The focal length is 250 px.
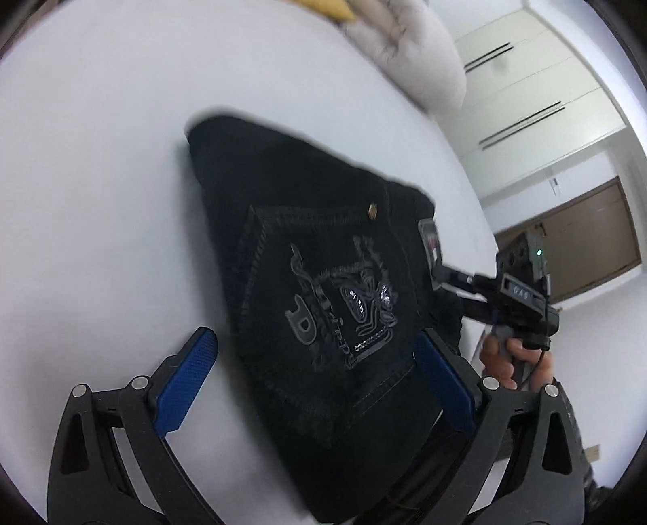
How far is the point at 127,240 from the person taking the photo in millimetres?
146

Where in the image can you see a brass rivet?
(371,210)

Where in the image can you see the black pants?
(323, 291)

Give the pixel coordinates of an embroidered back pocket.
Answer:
(344,311)
